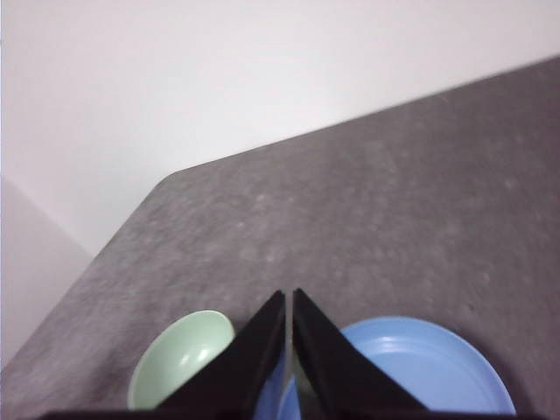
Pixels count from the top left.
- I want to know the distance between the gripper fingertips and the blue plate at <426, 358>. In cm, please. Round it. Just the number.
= 29
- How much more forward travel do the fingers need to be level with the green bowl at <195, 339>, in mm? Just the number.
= 291
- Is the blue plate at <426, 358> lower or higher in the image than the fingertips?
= lower
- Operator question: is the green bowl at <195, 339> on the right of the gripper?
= no
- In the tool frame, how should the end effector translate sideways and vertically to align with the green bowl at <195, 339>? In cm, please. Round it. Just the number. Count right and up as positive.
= (-11, -25)
